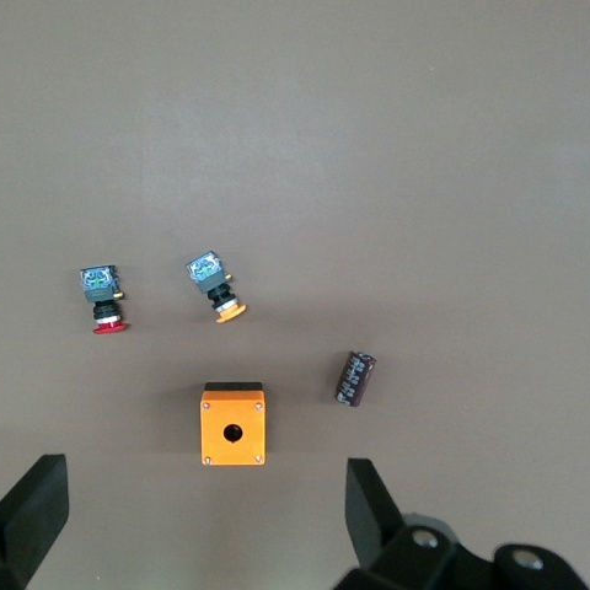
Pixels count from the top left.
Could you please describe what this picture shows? A robot gripper's dark jaws are at the bottom edge of a plain grey surface, on which lie two push-button switches, one red and one yellow, an orange box with a round hole, and a dark cylinder with pale lettering.
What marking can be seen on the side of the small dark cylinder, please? Pale printed lettering.
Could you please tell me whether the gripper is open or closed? It is open.
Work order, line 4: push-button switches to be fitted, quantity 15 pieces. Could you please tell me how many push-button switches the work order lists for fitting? The work order lists 15 pieces.
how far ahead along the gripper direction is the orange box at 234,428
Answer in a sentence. In the gripper's forward direction, the gap from the tips to the orange box at 234,428 measures 39.0 cm.
